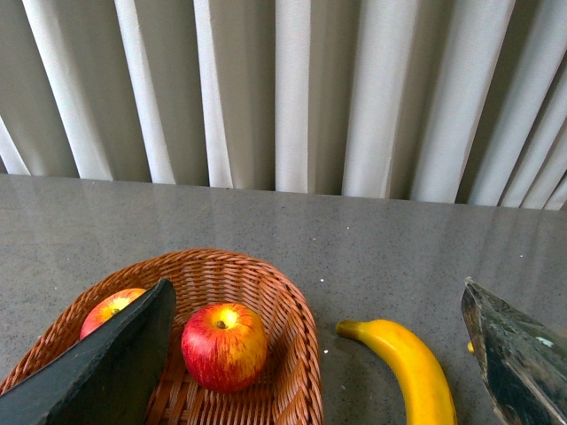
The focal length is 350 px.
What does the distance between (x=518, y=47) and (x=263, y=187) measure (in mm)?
489

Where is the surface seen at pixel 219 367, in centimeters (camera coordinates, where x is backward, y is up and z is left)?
(-28.0, -11.9, 5.1)

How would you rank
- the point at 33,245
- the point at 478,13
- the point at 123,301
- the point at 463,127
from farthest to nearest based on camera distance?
the point at 463,127 > the point at 33,245 > the point at 478,13 > the point at 123,301

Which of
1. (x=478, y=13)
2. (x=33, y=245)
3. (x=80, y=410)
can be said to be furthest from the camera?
(x=33, y=245)

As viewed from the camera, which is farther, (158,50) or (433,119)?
(433,119)

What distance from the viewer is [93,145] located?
2.237ft

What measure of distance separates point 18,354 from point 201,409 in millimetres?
220

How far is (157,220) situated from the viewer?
0.607 metres

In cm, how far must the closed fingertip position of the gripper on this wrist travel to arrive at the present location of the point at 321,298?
35.8

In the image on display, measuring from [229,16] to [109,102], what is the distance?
0.298 metres

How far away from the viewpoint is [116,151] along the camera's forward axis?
716 millimetres

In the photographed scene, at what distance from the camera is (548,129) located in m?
0.568

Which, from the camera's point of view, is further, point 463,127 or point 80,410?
point 463,127

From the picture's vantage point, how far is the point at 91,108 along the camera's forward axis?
642mm

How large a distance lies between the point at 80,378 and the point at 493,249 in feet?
1.970

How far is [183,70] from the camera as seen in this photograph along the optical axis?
1.998 ft

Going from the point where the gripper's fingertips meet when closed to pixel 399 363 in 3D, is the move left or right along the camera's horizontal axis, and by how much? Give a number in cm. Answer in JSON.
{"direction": "right", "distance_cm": 10.2}

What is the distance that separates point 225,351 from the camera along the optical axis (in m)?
0.281

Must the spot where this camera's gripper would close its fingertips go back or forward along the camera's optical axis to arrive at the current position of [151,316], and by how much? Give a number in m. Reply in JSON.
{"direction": "back", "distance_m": 0.019}

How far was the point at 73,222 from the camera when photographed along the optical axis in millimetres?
601

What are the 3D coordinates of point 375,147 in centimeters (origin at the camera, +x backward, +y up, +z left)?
(-62.8, 12.4, -16.4)

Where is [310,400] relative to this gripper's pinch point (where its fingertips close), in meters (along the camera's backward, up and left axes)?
(-0.154, -0.112, -0.011)

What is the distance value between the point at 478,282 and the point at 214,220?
0.413 metres

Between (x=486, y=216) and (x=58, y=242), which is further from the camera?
(x=486, y=216)

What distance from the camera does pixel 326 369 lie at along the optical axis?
360 mm

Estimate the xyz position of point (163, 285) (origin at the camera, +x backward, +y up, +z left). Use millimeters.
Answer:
(-94, -18, 32)

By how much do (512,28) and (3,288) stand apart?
0.808 meters
